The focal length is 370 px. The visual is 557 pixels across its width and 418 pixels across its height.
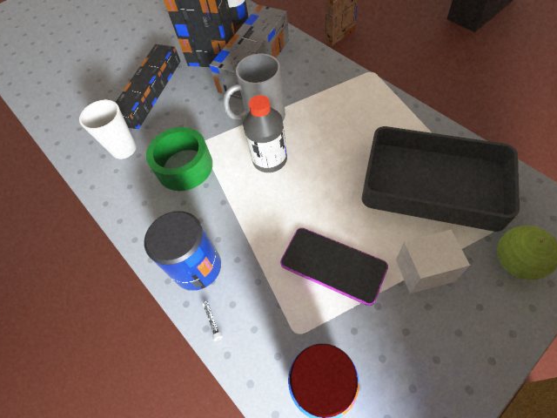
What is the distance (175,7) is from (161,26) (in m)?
0.220

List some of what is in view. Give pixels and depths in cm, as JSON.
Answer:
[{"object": "jar", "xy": [323, 381], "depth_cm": 35.0}, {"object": "block", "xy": [431, 261], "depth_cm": 46.5}, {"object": "bottle", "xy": [265, 135], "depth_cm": 55.5}, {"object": "phone", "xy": [335, 266], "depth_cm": 53.2}]

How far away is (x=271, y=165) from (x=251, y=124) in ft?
0.289

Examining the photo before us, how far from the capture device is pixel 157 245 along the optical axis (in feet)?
1.515

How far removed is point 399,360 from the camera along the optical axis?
1.542ft

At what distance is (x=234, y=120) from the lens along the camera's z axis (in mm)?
702

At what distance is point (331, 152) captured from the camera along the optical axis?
643mm

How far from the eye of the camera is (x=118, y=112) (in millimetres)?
615

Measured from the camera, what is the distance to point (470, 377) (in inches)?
17.82

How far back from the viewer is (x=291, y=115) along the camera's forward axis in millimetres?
695

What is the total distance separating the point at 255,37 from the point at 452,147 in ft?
1.357

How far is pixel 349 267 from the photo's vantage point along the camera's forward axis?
1.735 feet

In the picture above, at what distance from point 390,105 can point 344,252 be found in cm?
31.2

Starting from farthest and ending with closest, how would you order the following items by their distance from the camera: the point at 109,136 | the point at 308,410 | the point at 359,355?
the point at 109,136 → the point at 359,355 → the point at 308,410

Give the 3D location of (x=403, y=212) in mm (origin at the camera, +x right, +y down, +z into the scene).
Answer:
(192, 6, 567)

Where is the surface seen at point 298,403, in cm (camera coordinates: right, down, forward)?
(1.8, 18.0, 34.5)

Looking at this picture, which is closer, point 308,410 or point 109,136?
point 308,410

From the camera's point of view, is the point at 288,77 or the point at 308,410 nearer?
the point at 308,410
